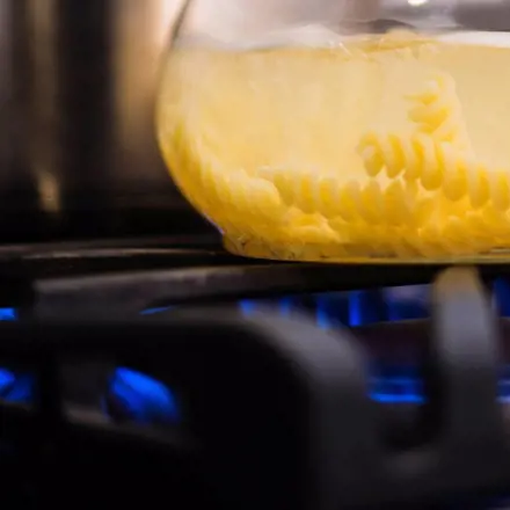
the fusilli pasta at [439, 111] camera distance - 39.4 cm
